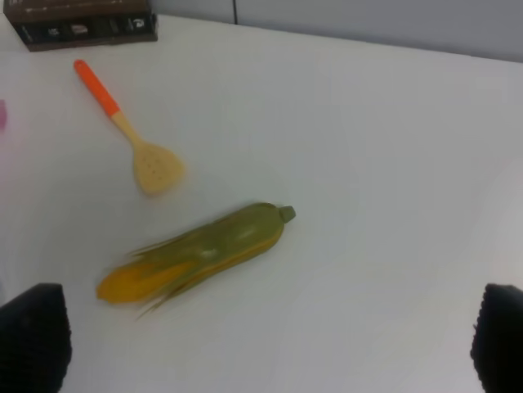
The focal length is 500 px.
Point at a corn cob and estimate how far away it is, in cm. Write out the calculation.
Position in the image: (196, 253)
Edges: (104, 301), (289, 206)
Size in the image = sqrt((289 - 104)^2 + (301 - 206)^2) = 208 px
Physical size ≈ 19.8 cm
Depth = focal length * physical size / size in the image = 500 * 19.8 / 208 = 47.6 cm
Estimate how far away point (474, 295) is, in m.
0.499
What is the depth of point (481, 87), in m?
0.590
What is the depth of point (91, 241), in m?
0.507
